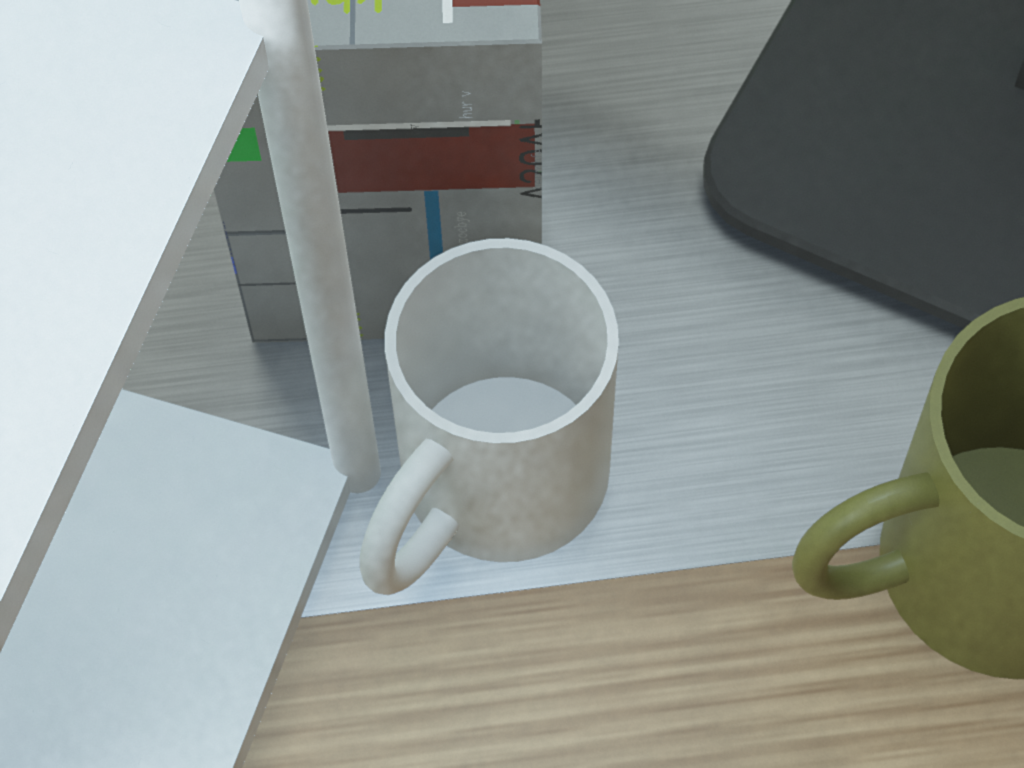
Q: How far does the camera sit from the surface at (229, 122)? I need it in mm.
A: Roughly 443 millimeters from the viewpoint.
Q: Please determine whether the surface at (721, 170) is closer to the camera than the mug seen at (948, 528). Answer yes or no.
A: no
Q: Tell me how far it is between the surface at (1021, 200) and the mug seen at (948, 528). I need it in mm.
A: Best guess: 164 millimeters.
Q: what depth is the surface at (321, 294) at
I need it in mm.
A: 545 millimeters.
